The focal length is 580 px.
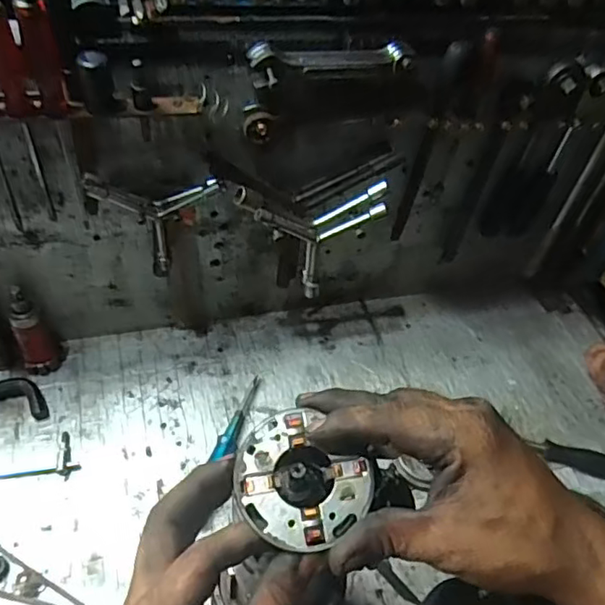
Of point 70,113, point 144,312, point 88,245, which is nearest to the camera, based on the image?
point 70,113

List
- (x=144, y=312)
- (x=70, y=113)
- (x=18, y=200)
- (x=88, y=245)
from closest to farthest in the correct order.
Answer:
(x=70, y=113), (x=18, y=200), (x=88, y=245), (x=144, y=312)

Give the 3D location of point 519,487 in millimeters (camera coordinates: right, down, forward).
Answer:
(106, 90, 280)

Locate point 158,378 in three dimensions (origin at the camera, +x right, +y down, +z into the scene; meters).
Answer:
(-0.181, 0.096, 0.729)

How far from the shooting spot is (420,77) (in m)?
0.577

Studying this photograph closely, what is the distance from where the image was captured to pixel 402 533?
0.291 m

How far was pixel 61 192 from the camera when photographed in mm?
586

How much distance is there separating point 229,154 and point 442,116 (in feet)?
0.750

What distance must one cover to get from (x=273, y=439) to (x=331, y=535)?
0.193ft

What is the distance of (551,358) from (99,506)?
612 mm

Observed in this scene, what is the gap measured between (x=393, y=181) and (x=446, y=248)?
0.163 meters

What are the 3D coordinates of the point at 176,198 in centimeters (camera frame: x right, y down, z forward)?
(-13.1, -10.8, 59.7)

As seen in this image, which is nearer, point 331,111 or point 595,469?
point 331,111

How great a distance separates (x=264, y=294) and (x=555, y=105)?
41.3cm

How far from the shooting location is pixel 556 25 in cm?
58.1

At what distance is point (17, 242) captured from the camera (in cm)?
62.2

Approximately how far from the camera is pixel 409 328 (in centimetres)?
82.1

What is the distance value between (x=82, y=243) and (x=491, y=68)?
468 millimetres

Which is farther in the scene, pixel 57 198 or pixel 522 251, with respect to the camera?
pixel 522 251

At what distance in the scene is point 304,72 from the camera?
520 millimetres

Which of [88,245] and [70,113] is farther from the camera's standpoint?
[88,245]

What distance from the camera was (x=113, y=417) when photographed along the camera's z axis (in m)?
0.685

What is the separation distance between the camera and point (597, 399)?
75.6 cm
